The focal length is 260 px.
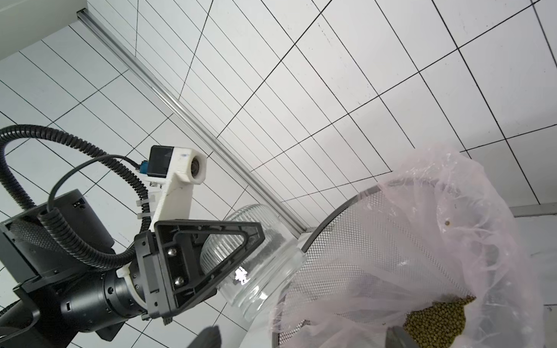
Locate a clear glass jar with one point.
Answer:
[263,267]

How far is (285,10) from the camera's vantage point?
1.521ft

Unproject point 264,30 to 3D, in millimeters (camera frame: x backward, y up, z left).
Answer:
(-515, 254, 23)

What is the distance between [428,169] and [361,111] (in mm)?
286

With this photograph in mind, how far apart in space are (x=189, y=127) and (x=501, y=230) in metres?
0.90

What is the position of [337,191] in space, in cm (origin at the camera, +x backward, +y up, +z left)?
(-72.3, -4.7, -17.0)

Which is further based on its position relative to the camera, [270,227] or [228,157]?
[228,157]

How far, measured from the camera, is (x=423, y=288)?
1.153 feet

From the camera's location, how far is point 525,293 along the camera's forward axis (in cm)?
12.8

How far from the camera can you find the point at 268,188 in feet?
3.15

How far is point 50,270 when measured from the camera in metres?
0.23

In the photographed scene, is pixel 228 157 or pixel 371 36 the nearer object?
pixel 371 36

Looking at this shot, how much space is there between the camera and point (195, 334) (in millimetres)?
787

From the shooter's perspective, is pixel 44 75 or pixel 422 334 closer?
pixel 422 334

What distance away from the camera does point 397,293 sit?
35.9 cm

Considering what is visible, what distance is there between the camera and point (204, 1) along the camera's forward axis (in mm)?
558

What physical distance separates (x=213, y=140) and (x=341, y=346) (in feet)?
2.50

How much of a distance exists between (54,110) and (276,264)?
821 millimetres
